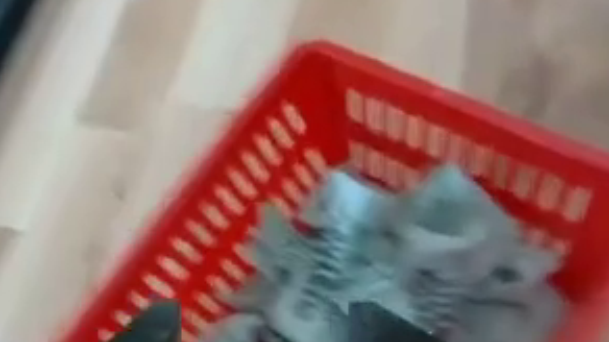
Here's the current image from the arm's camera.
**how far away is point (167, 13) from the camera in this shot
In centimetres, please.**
Depth: 31.6 cm.

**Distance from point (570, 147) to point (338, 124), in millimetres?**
They're about 74 mm apart.

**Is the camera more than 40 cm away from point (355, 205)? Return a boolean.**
False

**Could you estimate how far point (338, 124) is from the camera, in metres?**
Looks like 0.231 m.

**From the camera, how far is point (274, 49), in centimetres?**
About 29.2 cm from the camera.

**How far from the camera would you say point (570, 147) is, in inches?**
7.2 in, roughly.

